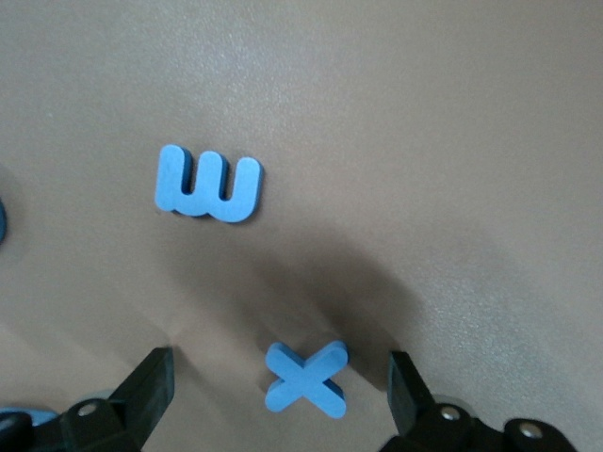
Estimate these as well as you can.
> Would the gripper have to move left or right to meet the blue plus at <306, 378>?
right
